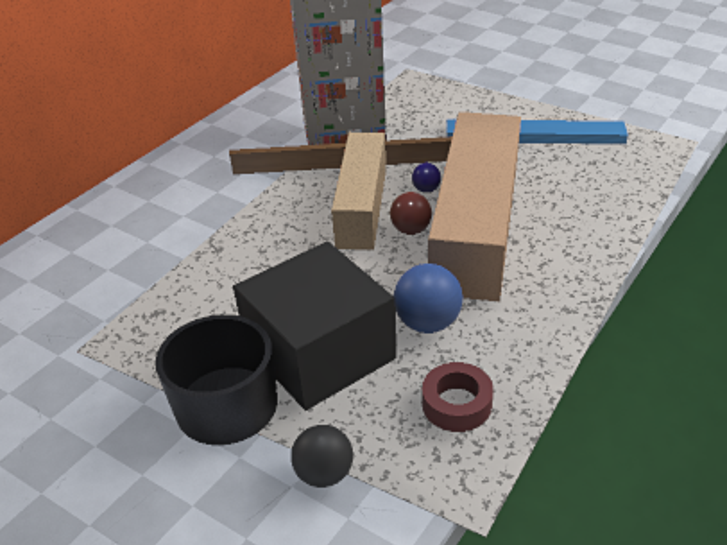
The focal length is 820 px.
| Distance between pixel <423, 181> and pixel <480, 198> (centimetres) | 11.1 |
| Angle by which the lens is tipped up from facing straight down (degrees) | 50 |
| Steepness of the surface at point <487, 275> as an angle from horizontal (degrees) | 90 |
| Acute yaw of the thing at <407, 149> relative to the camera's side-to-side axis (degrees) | 3 |
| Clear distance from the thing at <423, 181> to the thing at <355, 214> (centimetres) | 2.9 |
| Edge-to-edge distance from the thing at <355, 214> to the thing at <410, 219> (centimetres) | 1.3 |
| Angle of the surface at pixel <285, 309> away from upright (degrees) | 90 |
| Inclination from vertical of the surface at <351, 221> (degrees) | 0 |
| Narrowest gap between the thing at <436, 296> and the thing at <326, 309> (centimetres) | 1.7 |
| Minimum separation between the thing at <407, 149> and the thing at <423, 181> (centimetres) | 3.6 |
